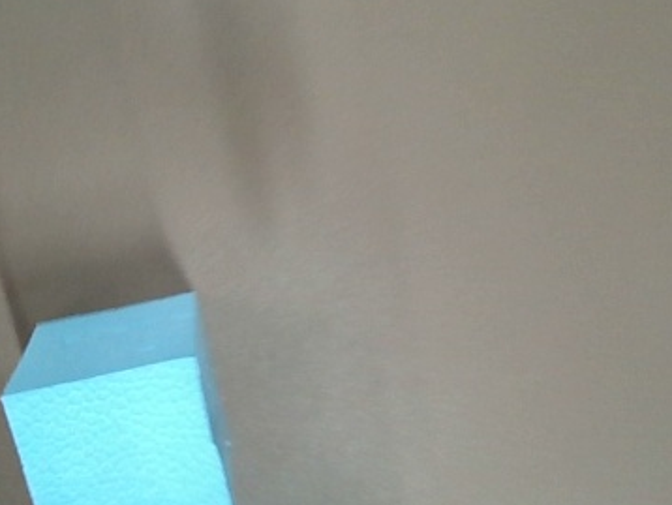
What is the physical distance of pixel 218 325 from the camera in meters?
0.267

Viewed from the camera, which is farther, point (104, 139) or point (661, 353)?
point (661, 353)

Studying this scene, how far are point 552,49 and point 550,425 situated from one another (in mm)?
147

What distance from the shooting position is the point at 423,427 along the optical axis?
11.54 inches

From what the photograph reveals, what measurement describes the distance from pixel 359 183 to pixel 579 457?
15.2 centimetres

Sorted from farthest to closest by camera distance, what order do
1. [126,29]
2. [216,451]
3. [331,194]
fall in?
[331,194], [126,29], [216,451]

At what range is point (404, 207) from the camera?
0.269 m

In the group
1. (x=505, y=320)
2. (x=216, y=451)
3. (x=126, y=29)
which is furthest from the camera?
(x=505, y=320)

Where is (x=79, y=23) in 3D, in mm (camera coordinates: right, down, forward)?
(-84, -75, 233)

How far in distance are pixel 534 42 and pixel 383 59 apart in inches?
2.11

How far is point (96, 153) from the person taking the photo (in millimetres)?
244

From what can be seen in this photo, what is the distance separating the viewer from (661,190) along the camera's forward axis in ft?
0.943

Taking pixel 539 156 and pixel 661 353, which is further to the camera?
pixel 661 353

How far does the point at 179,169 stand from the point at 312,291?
2.59 inches

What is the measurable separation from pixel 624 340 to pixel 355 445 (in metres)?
0.115

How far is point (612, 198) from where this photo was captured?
11.18 inches

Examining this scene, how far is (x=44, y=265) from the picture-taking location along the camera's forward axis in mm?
250

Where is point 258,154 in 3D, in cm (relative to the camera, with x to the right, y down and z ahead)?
(-2.8, -3.4, 25.4)

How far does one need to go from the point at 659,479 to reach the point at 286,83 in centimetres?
23.1

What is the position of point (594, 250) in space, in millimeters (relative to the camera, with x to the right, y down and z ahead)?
(98, 0, 288)

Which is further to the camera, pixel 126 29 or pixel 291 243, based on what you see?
pixel 291 243

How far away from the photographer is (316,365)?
27.8cm

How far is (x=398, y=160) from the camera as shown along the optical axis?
0.264 metres
